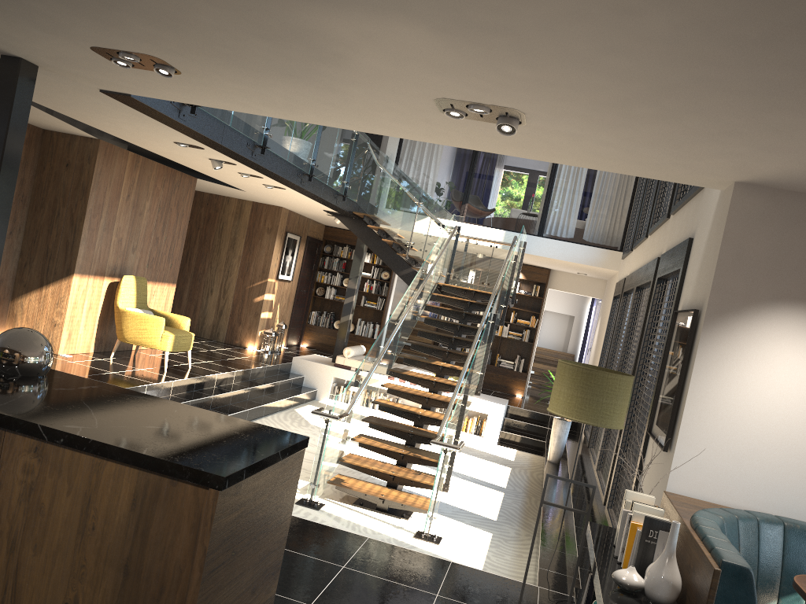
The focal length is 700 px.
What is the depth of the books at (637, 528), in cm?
352.6
